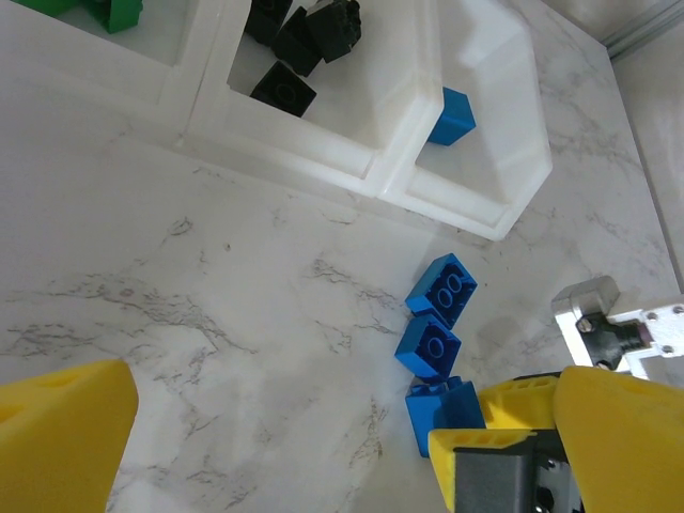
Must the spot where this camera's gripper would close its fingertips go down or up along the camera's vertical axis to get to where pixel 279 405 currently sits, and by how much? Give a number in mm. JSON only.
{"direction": "down", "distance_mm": 52}

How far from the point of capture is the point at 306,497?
219 mm

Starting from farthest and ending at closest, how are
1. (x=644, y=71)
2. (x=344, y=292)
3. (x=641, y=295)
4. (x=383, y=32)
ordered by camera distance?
(x=644, y=71) → (x=641, y=295) → (x=383, y=32) → (x=344, y=292)

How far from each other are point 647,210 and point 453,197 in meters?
0.455

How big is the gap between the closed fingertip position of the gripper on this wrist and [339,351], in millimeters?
163

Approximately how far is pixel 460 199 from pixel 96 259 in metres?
0.225

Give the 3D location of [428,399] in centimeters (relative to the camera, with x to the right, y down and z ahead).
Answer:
(5.3, 8.8, 25.3)

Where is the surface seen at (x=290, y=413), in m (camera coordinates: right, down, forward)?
(-0.028, 0.087, 0.228)

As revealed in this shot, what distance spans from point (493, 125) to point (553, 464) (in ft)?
0.868

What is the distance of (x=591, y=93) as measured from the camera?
593mm

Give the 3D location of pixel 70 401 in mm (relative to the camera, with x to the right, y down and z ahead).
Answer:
(-49, 26, 75)

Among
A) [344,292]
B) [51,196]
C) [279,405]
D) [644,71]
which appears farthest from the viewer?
[644,71]

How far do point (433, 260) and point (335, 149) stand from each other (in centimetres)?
12.6

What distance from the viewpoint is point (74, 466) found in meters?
0.076

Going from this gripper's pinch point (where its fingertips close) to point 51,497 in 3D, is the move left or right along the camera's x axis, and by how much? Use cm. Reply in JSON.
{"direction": "left", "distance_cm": 5.0}

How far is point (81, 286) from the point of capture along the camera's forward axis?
193 mm

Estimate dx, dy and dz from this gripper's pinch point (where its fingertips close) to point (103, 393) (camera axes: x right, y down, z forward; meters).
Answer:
(-0.049, -0.002, -0.011)

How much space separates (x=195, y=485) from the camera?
0.637 feet

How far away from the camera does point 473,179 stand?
1.151ft

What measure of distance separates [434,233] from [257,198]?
0.482ft

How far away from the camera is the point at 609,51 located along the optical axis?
2.306ft

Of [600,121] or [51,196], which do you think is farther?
[600,121]

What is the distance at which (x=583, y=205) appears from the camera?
18.86 inches

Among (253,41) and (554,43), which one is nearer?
(253,41)

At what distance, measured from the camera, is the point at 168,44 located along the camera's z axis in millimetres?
251

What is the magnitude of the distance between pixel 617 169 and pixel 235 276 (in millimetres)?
560

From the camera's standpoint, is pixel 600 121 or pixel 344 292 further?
pixel 600 121
